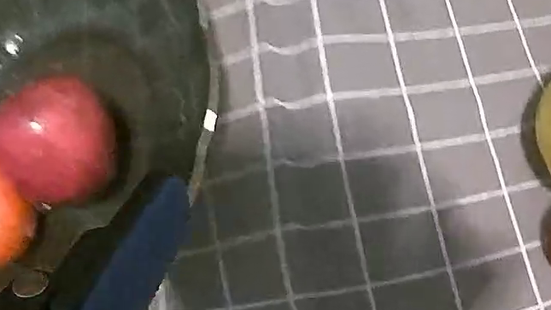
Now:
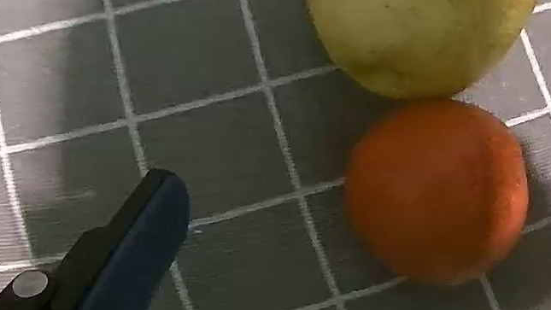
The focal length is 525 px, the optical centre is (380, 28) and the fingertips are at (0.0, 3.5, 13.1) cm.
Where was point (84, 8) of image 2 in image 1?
[402, 141]
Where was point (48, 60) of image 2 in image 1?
[382, 170]
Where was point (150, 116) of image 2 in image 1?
[444, 205]
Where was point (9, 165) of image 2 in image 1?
[359, 230]
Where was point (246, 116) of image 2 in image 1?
[495, 207]
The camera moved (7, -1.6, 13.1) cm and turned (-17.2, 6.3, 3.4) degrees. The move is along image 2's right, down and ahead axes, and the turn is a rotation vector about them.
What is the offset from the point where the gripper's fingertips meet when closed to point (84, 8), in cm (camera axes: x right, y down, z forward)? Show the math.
Same point in image 1: (402, 141)
Lens distortion: too large to triangulate
Estimated depth ≈ 13.7 cm
Right of the camera ≈ -8.7 cm
Down from the camera ≈ -0.6 cm
From the fingertips = (right, down, depth) − fingertips = (-8.7, -0.6, 13.7) − (0.0, 3.5, 13.1) = (-8.7, -4.1, 0.6) cm
If I closed now, would that point be between the fingertips? no
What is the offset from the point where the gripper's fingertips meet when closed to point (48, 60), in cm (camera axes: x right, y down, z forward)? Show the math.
Same point in image 1: (382, 170)
Lens distortion: too large to triangulate
Estimated depth ≈ 12.9 cm
Right of the camera ≈ -9.6 cm
Down from the camera ≈ 0.9 cm
From the fingertips = (right, down, depth) − fingertips = (-9.6, 0.9, 12.9) − (0.0, 3.5, 13.1) = (-9.6, -2.6, -0.2) cm
If I closed now, would that point be between the fingertips? no
